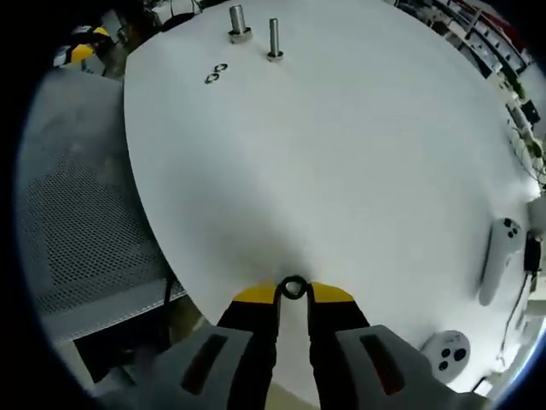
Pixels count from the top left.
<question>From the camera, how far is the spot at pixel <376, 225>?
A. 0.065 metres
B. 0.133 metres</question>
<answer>B. 0.133 metres</answer>
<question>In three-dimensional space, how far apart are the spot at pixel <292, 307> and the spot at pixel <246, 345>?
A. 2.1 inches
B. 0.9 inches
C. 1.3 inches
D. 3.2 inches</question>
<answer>D. 3.2 inches</answer>
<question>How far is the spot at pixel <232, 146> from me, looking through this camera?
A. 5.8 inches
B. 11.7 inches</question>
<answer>A. 5.8 inches</answer>
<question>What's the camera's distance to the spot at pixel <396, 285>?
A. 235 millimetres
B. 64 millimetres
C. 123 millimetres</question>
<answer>C. 123 millimetres</answer>
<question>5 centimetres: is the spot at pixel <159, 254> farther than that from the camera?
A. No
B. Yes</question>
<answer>B. Yes</answer>
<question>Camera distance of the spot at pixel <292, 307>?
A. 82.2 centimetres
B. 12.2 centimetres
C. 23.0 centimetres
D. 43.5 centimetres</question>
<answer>B. 12.2 centimetres</answer>
